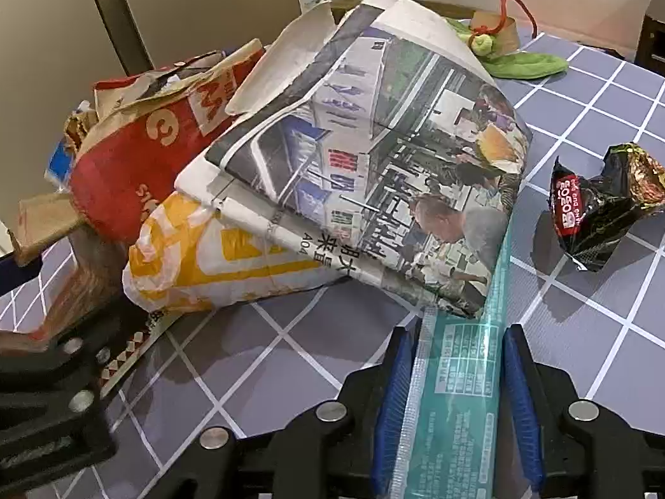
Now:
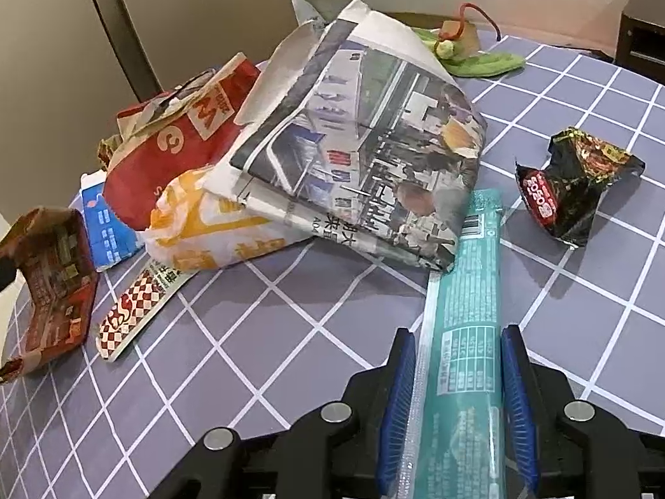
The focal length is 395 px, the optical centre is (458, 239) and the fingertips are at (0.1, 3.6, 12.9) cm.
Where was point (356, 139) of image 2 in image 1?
[368, 139]
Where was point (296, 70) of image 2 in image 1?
[307, 56]
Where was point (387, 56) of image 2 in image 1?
[417, 47]
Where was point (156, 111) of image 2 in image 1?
[150, 87]
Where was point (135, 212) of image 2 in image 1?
[111, 215]
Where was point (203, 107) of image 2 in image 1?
[209, 93]
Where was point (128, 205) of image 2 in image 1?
[103, 204]
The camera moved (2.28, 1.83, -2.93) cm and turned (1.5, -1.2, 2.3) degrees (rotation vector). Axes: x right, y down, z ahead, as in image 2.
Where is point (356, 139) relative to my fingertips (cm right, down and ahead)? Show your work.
In image 1: (368, 139)
Lens distortion: too large to triangulate
Depth by eye ≈ 15.6 cm
Right of the camera ≈ -4.3 cm
Down from the camera ≈ -4.2 cm
Offset = (right, down, depth) − fingertips = (-4.3, -4.2, 15.6) − (0.1, 3.6, 12.9) = (-4.4, -7.8, 2.7) cm
Between the fingers? no
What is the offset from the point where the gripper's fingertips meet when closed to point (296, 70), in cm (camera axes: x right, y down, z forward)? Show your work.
In image 1: (307, 56)
Lens distortion: too large to triangulate
Depth by eye ≈ 16.5 cm
Right of the camera ≈ -7.8 cm
Down from the camera ≈ -8.1 cm
Offset = (right, down, depth) − fingertips = (-7.8, -8.1, 16.5) − (0.1, 3.6, 12.9) = (-7.9, -11.7, 3.6) cm
Between the fingers? no
